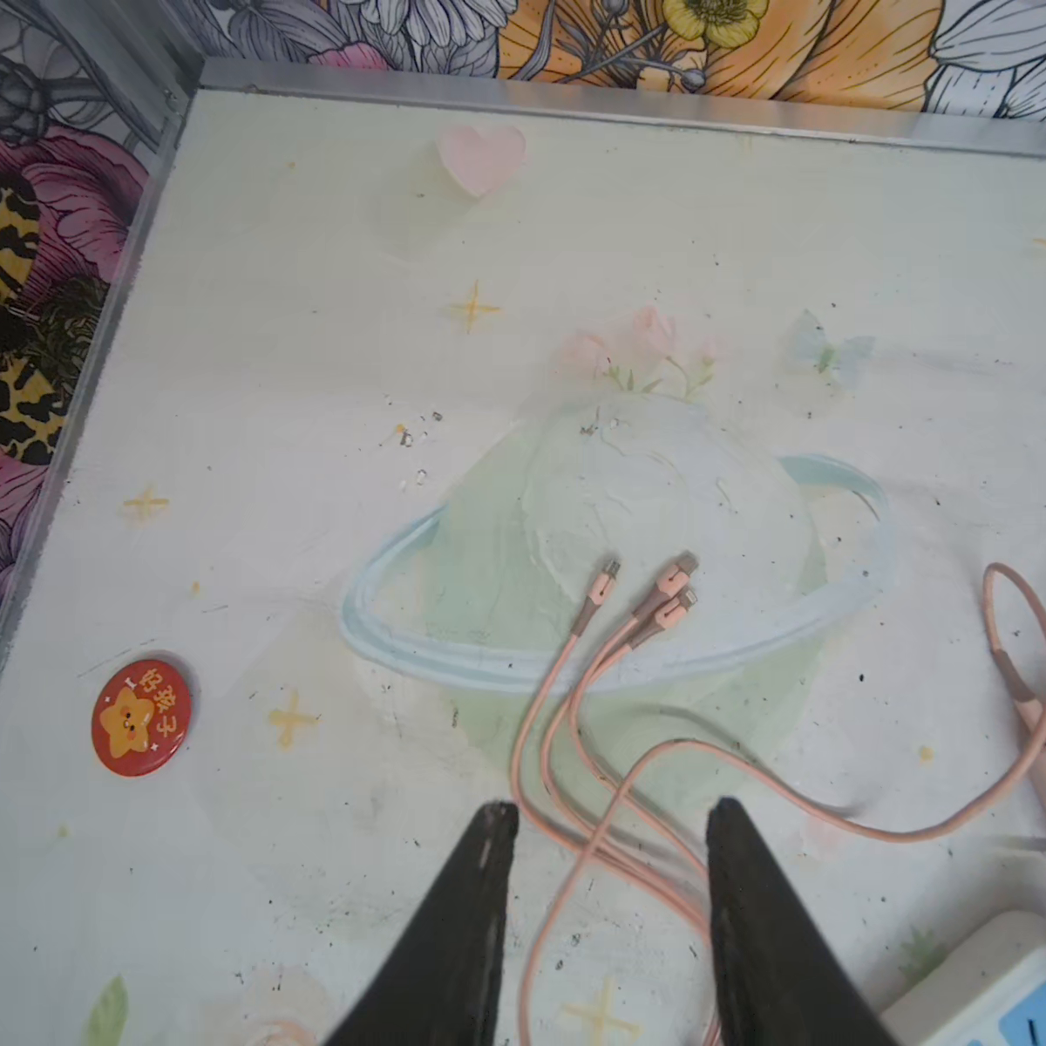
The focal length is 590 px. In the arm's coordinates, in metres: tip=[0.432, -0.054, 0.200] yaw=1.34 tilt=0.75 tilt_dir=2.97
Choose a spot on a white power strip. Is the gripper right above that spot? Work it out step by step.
White power strip: pixel (995, 996)
Spot straight below the gripper: (624, 740)
Gap right in the picture ~ 0.140 m
Gap up in the picture ~ -0.084 m
Picture right, in the arm's axes = (cos(yaw), sin(yaw)) = (cos(1.34), sin(1.34)) = (0.229, 0.973)
Picture up, in the arm's axes = (-sin(yaw), cos(yaw)) = (-0.973, 0.229)
Move = gap right * picture right + gap up * picture up = 0.140 * (0.229, 0.973) + (-0.084) * (-0.973, 0.229) = (0.114, 0.117) m
Target = tip + move = (0.432, -0.054) + (0.114, 0.117) = (0.546, 0.063) m
Distance to move = sqrt(0.114**2 + 0.117**2) = 0.163 m
Lined up (within 0.02 m)? 0.163 >= 0.02, so no
